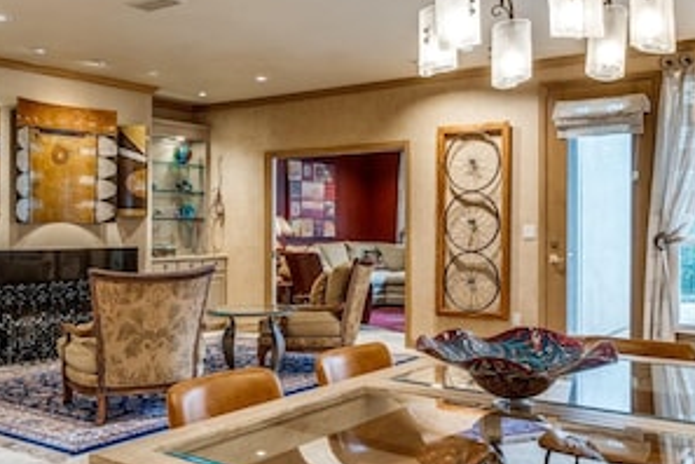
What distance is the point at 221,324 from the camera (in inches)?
322

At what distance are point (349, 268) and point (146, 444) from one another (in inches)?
174

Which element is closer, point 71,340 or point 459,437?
point 459,437

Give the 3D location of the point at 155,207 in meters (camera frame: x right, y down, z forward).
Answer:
(-2.16, -0.27, 8.47)

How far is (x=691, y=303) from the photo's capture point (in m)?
5.81

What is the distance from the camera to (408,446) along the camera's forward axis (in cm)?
179

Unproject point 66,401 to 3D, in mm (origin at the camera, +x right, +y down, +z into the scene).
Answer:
(-1842, 1116, 4927)

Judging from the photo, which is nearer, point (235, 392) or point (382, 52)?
point (235, 392)

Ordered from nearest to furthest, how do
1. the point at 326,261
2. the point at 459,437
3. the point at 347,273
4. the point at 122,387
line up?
the point at 459,437 < the point at 122,387 < the point at 347,273 < the point at 326,261

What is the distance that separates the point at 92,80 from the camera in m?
7.24

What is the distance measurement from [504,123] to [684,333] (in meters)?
2.31

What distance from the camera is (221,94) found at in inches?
325

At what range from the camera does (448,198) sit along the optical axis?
6946 millimetres

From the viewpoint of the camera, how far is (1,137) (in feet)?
21.2

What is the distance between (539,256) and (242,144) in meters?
3.74

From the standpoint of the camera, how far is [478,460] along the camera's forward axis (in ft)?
5.48

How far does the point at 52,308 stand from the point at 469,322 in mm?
3726

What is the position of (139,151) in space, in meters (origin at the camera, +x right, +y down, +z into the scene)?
(-2.06, -0.80, 7.46)

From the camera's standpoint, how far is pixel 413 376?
8.08 feet

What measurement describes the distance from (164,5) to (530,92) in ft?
10.6

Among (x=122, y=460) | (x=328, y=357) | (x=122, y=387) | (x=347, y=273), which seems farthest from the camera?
(x=347, y=273)

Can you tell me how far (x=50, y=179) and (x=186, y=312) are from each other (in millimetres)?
2776

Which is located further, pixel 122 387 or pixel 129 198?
pixel 129 198
